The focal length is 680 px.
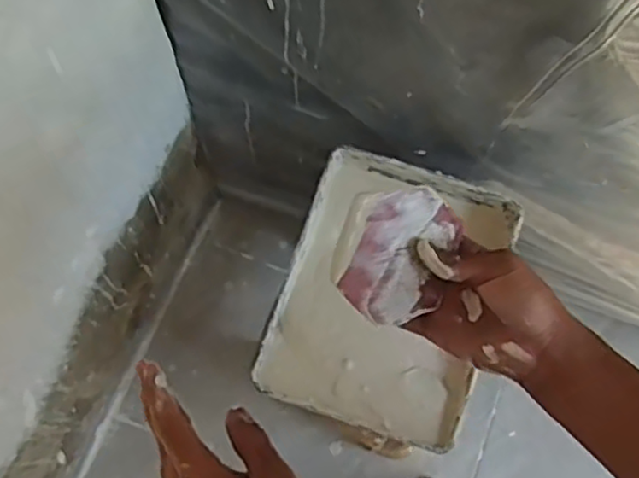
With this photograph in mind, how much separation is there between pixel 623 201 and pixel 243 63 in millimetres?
540

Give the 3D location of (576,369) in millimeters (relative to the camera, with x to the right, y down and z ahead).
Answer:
(173, 88, 458)

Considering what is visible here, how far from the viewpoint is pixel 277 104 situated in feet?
3.276

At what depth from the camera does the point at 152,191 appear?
106.9 cm

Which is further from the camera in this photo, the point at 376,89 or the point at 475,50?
the point at 376,89

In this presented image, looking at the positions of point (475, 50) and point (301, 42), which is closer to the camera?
point (475, 50)

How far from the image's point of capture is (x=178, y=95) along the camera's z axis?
1.007m

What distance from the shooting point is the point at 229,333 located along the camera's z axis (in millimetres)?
1376

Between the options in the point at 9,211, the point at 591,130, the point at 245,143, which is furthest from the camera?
the point at 245,143

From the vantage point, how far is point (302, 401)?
2.874 ft

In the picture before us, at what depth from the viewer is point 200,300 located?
1381 mm

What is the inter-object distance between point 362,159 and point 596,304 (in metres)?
0.585

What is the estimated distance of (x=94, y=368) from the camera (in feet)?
3.663

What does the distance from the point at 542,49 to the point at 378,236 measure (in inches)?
12.74

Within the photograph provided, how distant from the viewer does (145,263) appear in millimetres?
1169

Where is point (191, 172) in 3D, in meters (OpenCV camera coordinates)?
(-0.229, -0.119, 1.218)

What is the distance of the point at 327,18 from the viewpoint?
0.762 m

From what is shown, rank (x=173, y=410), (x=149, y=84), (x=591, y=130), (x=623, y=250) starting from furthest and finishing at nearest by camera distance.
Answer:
(x=623, y=250)
(x=149, y=84)
(x=591, y=130)
(x=173, y=410)

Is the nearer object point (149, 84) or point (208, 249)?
point (149, 84)

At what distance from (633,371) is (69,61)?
592mm

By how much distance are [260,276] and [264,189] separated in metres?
0.220

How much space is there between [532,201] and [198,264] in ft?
2.292

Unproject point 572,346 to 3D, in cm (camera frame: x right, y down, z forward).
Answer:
(17.0, 7.3, 45.7)
